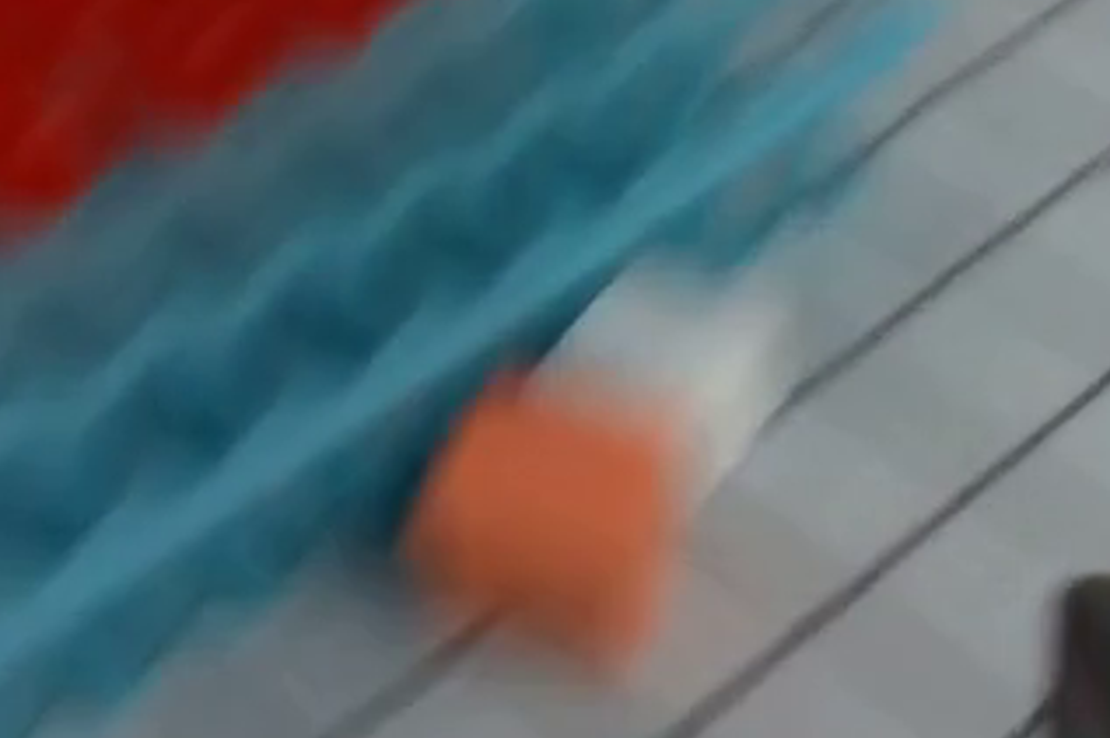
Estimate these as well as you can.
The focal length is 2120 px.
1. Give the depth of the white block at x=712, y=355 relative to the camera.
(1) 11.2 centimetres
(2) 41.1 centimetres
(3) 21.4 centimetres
2
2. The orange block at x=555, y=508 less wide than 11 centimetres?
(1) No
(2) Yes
2
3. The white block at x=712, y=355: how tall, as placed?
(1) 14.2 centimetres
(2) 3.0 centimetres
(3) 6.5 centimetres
2
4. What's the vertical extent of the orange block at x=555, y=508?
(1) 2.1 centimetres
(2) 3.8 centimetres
2
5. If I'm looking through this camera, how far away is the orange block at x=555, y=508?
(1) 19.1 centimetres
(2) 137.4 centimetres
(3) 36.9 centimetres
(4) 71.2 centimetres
3
